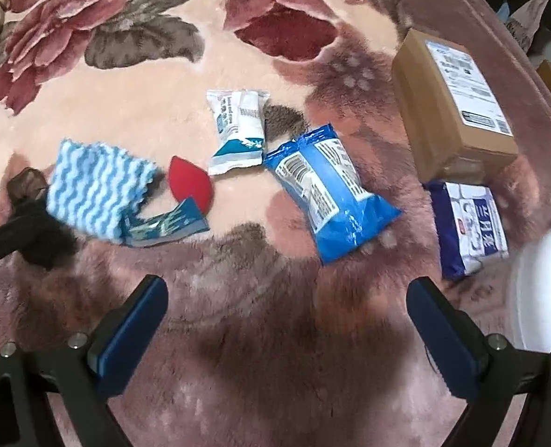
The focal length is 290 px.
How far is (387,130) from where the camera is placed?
0.930 ft

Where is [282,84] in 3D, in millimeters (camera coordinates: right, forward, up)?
(7, 292, 153)

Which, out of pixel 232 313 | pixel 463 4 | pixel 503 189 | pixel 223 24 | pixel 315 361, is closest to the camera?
pixel 315 361

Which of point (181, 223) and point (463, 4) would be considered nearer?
point (181, 223)

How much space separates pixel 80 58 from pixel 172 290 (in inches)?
17.93

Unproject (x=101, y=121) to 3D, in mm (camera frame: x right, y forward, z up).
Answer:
(-222, 299, 125)

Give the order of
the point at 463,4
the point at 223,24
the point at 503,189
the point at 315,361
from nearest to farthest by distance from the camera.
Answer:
the point at 315,361 → the point at 503,189 → the point at 223,24 → the point at 463,4

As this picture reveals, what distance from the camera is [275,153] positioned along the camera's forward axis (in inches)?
10.05

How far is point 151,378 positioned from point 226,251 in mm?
138

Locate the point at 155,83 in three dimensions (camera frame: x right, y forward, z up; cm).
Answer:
(-15.2, 30.4, 17.2)

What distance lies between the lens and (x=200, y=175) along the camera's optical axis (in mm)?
243

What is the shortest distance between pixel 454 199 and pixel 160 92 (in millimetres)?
342

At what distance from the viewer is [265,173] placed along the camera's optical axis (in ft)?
0.87

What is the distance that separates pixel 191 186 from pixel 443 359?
0.22 metres

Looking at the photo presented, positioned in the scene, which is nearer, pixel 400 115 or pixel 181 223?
pixel 181 223

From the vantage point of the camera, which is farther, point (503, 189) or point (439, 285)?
point (503, 189)

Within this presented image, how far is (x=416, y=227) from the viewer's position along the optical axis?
24.3 cm

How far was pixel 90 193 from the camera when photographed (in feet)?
0.77

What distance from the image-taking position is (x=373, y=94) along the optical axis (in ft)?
0.98

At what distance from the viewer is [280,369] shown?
0.21 m

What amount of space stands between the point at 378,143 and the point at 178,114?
21.5cm

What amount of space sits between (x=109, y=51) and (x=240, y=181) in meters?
0.35

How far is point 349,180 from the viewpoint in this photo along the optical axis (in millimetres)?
208
